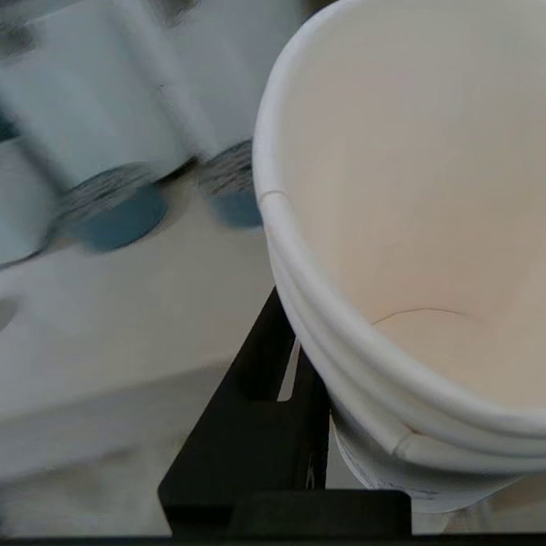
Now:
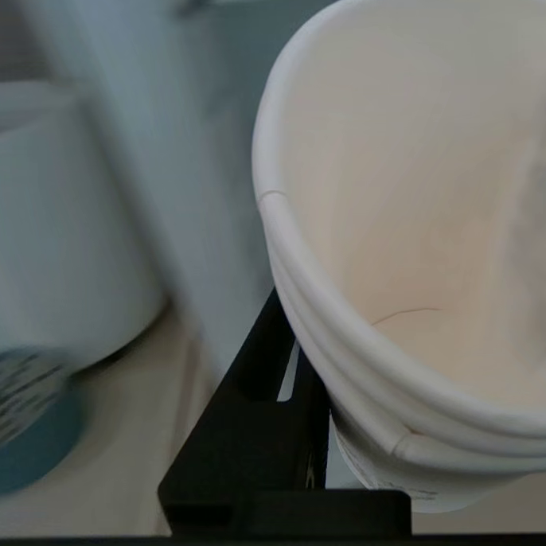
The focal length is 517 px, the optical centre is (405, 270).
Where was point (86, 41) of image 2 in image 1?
out of view
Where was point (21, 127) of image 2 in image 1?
out of view
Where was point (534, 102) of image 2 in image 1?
out of view
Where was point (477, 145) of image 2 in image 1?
out of view
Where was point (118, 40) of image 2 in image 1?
out of view
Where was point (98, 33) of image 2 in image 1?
out of view
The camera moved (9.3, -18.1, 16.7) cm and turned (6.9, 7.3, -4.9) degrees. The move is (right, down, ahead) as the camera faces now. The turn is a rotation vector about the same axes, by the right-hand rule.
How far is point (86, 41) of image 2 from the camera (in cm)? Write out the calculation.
Match in image 1: out of view, so can't triangulate
Depth ≈ 16.1 cm
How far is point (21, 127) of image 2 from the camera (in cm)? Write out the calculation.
Match in image 1: out of view, so can't triangulate
Depth ≈ 39.4 cm
